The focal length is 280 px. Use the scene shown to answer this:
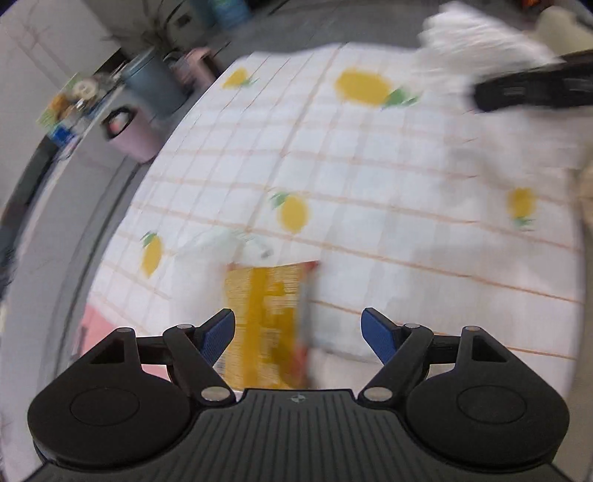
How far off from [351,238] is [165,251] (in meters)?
0.183

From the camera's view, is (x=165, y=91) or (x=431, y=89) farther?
(x=165, y=91)

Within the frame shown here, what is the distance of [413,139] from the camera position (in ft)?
0.684

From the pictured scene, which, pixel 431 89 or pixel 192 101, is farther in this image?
pixel 192 101

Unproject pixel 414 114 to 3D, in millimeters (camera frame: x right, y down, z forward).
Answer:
(107, -123, 219)

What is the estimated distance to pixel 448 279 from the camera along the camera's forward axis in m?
0.159

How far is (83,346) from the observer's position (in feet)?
0.822

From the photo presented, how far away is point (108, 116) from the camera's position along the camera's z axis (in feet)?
3.018

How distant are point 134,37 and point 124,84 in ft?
1.741

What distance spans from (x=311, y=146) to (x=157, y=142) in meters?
1.199

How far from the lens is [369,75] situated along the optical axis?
0.859 feet

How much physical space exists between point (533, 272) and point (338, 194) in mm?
160

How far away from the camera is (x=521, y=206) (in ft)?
0.508

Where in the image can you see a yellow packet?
(265,326)

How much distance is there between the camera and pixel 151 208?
29.4cm

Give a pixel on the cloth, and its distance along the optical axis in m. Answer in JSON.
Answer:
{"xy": [371, 178], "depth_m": 0.208}

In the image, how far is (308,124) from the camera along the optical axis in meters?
0.255

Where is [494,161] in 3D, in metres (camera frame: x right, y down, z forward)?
(0.159, -0.070, 0.175)

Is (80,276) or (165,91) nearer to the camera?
(80,276)
